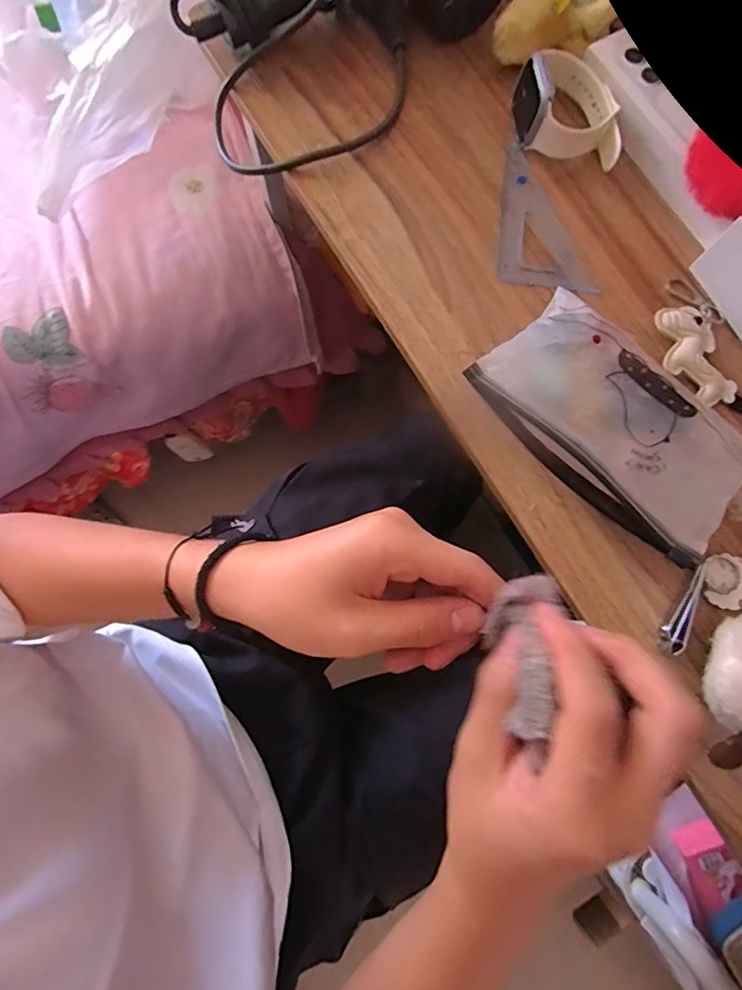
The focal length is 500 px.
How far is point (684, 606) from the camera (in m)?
0.285
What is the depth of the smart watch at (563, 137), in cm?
34.4
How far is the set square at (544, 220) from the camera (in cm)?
35.2
